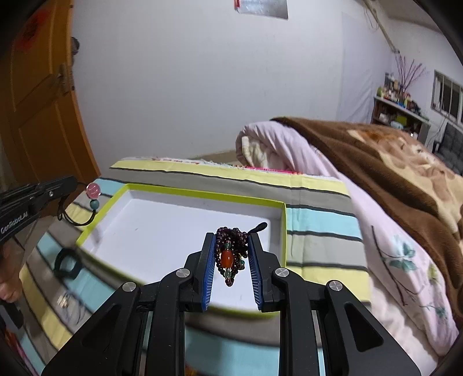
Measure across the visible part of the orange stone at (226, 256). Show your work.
Actual size ≈ 1.3 cm
Opposite edges: (226, 268), (227, 249)
Apparent size = √((227 − 226)² + (268 − 249)²) = 19 px
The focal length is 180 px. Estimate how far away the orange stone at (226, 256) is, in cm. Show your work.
Depth = focal length × actual size ÷ apparent size = 180 × 1.3 ÷ 19 = 12.3 cm
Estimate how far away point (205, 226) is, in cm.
25.2
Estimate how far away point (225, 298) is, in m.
0.170
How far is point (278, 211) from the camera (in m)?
0.246
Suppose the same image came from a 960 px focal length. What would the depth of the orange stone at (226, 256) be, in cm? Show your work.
Depth = focal length × actual size ÷ apparent size = 960 × 1.3 ÷ 19 = 65.7 cm
